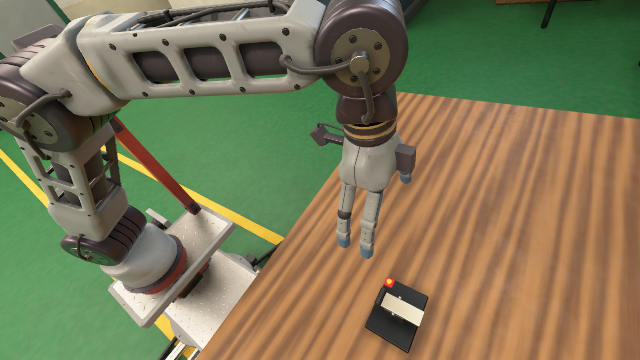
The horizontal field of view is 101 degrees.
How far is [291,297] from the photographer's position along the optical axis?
743mm

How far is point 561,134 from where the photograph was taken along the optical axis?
914 millimetres

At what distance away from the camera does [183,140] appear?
2964mm

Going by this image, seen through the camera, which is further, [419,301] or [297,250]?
[297,250]

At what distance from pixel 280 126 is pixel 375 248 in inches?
85.12

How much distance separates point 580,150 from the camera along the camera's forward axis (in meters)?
0.85

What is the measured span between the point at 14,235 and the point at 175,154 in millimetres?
1591

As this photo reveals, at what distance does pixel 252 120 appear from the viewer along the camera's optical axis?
2.93 m

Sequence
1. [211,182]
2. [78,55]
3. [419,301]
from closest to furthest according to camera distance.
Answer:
1. [78,55]
2. [419,301]
3. [211,182]

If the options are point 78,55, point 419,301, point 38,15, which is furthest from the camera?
point 38,15

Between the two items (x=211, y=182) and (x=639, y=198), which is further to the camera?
(x=211, y=182)

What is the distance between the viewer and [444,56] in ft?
9.65

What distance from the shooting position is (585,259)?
64.8 centimetres

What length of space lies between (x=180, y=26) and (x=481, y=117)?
3.735 feet

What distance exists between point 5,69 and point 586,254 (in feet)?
3.60

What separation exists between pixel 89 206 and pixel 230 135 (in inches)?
97.80

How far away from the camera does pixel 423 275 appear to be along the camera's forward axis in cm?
70.5

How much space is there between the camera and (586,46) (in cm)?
249.9

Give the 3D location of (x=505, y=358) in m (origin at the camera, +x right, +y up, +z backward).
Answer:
(0.393, -0.378, -0.558)

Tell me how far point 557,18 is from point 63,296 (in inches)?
209.76

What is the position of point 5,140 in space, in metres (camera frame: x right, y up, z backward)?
(-4.943, 0.621, -4.143)

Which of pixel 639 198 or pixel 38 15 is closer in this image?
pixel 639 198

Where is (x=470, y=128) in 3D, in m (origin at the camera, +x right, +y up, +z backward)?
(0.587, 0.201, -1.028)
